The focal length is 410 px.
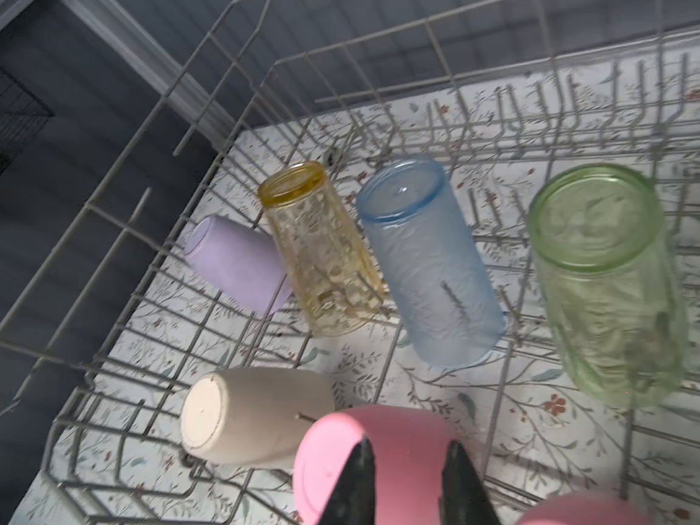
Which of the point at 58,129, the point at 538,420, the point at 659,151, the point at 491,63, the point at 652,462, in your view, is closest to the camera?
the point at 652,462

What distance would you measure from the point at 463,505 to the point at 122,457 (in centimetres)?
63.5

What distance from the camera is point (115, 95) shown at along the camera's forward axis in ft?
2.63

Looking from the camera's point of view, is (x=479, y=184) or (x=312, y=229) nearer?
(x=312, y=229)

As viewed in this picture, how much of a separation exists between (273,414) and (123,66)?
0.74 metres

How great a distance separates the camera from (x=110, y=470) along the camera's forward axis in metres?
0.60

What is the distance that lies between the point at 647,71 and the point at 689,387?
0.31m

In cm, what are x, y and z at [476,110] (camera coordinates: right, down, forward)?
(17.0, -19.1, 52.0)

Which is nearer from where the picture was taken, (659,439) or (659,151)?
(659,439)

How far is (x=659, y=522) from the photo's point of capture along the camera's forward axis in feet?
0.80

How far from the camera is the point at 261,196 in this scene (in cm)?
38.5

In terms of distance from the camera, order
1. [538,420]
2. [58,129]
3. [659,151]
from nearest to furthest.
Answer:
1. [538,420]
2. [659,151]
3. [58,129]

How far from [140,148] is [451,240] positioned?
0.75 metres

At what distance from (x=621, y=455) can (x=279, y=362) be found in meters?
0.36

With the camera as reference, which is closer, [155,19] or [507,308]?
[507,308]

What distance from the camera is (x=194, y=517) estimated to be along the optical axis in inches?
18.76

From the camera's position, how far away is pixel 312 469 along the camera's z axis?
0.26m

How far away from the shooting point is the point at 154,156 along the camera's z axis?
0.86 meters

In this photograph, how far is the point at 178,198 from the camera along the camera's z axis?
2.955 ft

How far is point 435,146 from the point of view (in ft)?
1.74

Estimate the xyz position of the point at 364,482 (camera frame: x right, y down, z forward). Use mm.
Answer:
(4, 41, 86)

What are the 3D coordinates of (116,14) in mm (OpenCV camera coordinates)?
(-406, -412, 767)

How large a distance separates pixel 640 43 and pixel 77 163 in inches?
34.01
